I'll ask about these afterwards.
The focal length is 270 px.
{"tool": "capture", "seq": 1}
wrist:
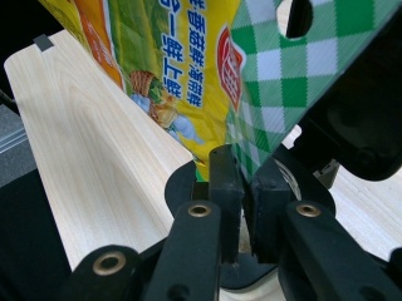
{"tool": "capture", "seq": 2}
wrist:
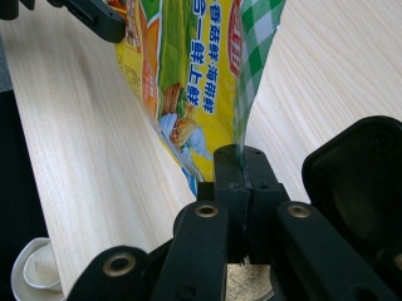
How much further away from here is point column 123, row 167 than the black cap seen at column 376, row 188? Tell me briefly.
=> Approximately 13.4 centimetres.
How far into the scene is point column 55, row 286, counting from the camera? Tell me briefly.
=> Depth: 35.1 centimetres.
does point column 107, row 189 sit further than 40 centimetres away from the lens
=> no
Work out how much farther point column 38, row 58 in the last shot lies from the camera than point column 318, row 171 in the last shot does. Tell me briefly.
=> 13.6 centimetres farther.
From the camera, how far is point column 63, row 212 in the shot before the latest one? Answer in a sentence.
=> I'd say 25.4 centimetres.
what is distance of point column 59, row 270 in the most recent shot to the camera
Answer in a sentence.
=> It's about 22.0 centimetres away.
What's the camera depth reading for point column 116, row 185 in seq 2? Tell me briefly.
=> Somewhere near 24.7 centimetres.
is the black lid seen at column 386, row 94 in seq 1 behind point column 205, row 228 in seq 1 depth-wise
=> yes
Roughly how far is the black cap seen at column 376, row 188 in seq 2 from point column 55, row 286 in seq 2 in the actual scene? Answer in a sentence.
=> The distance is about 38.4 centimetres.
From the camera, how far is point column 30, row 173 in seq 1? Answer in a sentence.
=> I'd estimate 42.4 centimetres.
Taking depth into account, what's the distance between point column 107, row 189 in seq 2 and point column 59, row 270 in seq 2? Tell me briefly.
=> Just about 7.2 centimetres.
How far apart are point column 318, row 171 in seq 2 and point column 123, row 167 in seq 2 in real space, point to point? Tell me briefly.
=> Roughly 17.0 centimetres.
